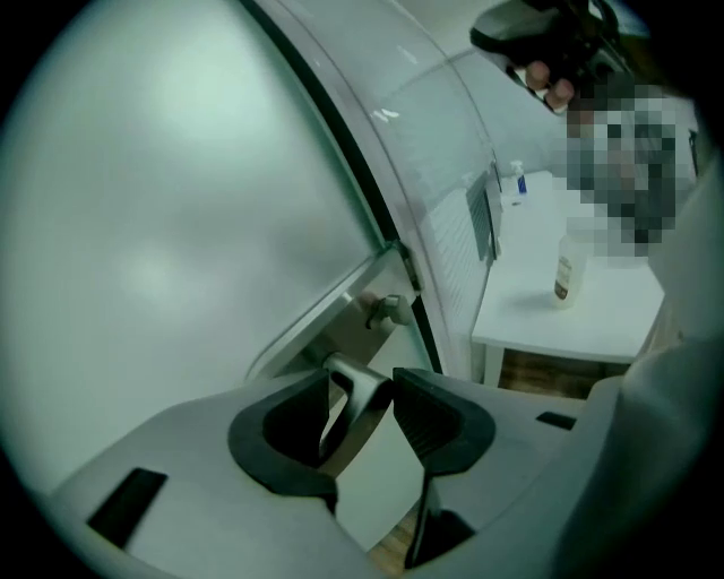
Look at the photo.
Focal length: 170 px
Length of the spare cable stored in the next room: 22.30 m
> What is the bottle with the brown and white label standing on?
A white table
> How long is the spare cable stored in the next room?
22.30 m
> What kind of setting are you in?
I'm in an indoor room, by a frosted panel door with a white table beyond it.
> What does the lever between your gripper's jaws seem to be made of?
Metal
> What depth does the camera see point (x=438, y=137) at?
27.1 centimeters
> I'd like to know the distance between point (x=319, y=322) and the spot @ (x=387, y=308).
5.9 centimeters
